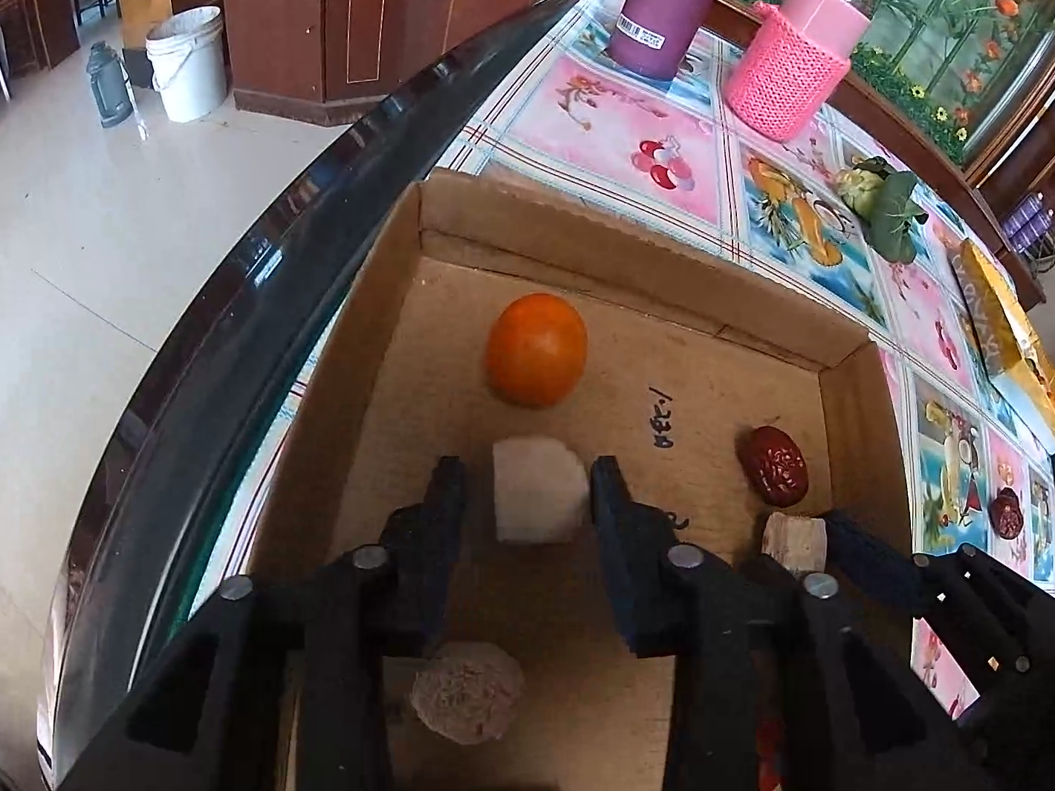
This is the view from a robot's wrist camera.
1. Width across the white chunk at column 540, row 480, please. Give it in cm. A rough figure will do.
2
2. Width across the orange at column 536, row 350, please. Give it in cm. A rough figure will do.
3
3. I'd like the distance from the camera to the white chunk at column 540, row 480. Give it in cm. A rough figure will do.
11
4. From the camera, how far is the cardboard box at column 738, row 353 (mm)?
182
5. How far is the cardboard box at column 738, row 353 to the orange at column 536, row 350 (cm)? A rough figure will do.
10
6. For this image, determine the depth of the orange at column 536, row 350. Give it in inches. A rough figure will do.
5
